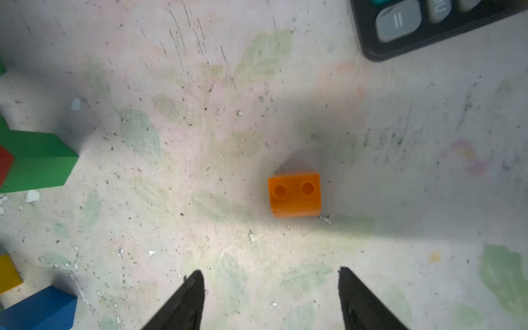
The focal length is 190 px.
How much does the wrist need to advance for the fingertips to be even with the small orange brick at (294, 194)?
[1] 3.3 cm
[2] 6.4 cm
[1] 3.3 cm
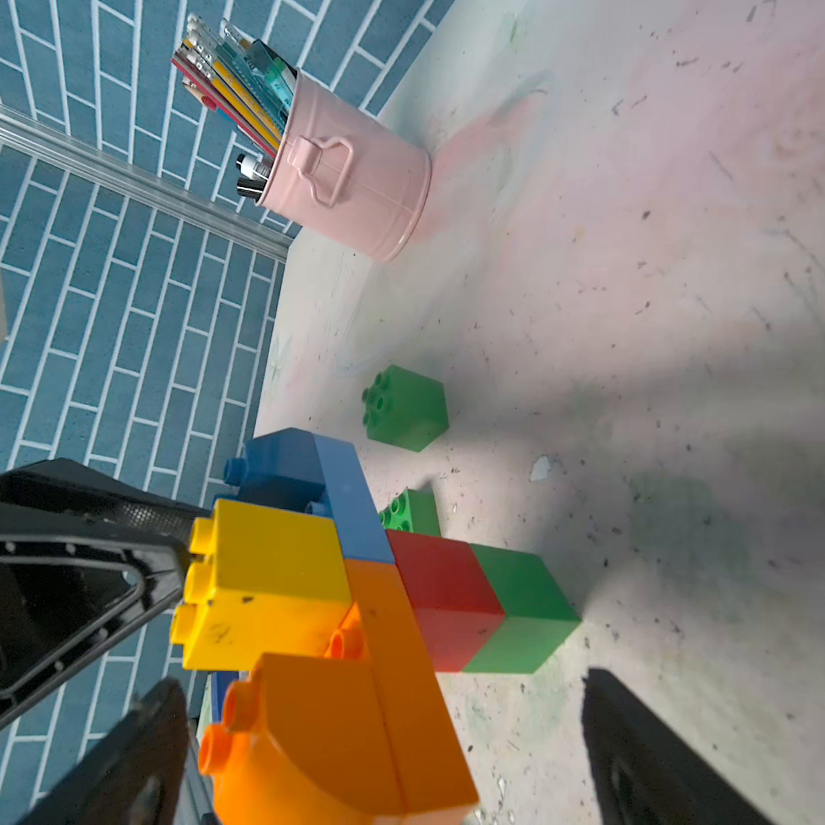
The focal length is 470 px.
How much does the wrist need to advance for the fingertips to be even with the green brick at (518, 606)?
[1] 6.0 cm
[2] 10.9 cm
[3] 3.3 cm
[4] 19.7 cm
[1] 6.0 cm
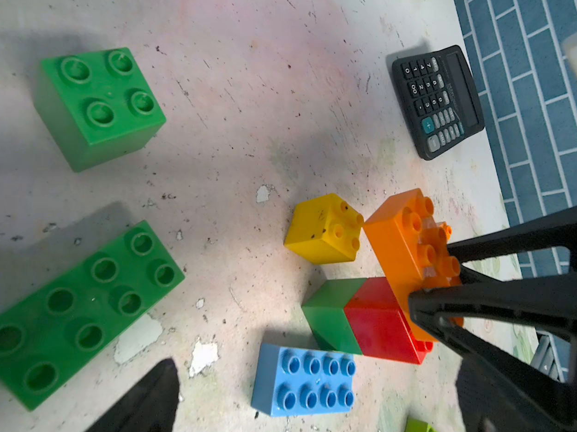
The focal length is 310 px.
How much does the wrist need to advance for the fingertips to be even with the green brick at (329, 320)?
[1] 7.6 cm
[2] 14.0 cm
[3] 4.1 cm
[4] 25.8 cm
[1] 7.6 cm
